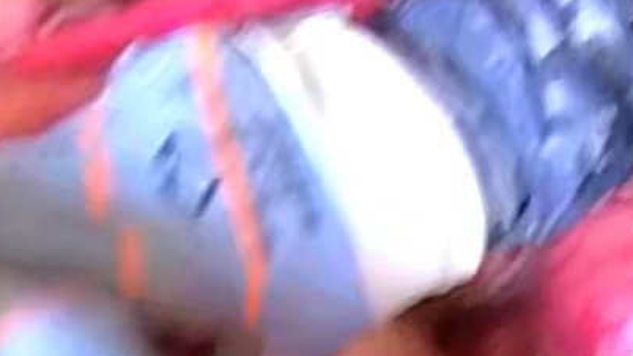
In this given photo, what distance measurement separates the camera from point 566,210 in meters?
0.319

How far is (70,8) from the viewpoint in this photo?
1.156 meters

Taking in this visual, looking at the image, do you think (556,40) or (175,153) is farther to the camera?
(556,40)

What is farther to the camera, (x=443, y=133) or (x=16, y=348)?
(x=443, y=133)

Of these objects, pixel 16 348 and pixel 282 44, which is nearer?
pixel 16 348

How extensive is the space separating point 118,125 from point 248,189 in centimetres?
4.0

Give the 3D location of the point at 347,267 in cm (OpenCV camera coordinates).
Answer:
(0.8, 2.2, 30.4)

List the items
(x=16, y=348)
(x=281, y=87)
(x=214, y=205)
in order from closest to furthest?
(x=16, y=348) < (x=214, y=205) < (x=281, y=87)

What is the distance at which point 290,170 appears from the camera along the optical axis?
11.65 inches

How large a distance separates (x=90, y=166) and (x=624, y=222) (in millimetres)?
138

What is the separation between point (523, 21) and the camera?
32.9 centimetres

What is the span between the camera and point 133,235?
0.903 feet

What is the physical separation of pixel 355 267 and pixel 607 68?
0.091m

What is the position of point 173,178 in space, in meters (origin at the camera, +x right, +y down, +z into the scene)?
(-0.033, 0.000, 0.282)

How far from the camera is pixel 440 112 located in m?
0.315

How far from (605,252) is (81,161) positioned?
5.35 inches

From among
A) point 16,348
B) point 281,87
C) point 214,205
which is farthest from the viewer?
point 281,87

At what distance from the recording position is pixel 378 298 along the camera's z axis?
12.53 inches

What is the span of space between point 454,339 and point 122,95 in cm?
15.1

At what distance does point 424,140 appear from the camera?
0.312 metres

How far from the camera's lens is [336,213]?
0.977 feet

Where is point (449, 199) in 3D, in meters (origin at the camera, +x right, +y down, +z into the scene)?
(0.035, 0.006, 0.312)
